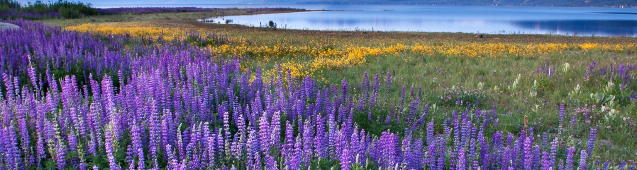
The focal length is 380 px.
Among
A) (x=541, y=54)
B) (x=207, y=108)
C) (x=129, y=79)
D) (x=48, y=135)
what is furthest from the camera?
(x=541, y=54)

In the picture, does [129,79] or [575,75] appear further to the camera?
[575,75]

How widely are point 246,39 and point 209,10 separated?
63461 mm

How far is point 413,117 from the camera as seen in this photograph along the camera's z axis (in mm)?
5354

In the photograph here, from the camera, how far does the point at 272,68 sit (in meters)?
10.9

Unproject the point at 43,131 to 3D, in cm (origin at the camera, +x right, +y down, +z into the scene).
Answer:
(-255, 43, 353)

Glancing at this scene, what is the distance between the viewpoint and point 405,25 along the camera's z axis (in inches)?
1949

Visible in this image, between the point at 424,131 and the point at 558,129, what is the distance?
1.79 metres

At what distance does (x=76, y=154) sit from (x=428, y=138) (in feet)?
10.6

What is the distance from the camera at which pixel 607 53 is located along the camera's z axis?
1456 centimetres

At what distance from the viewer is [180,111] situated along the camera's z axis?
4478 millimetres

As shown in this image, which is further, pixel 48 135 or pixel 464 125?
pixel 464 125

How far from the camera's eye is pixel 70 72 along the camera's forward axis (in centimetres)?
767

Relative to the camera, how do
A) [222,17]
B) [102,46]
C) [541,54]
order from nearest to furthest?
[102,46] < [541,54] < [222,17]

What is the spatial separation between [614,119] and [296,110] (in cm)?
487

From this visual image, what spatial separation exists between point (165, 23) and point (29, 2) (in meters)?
24.7

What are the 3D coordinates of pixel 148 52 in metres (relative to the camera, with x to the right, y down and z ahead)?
(-5.00, -0.97, 11.13)

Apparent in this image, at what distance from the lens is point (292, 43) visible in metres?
18.6

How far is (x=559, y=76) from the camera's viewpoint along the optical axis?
355 inches

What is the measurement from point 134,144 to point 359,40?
66.0ft

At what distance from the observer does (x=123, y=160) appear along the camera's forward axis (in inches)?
128

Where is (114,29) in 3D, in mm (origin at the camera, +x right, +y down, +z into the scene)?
(-11670, -3165, 21644)
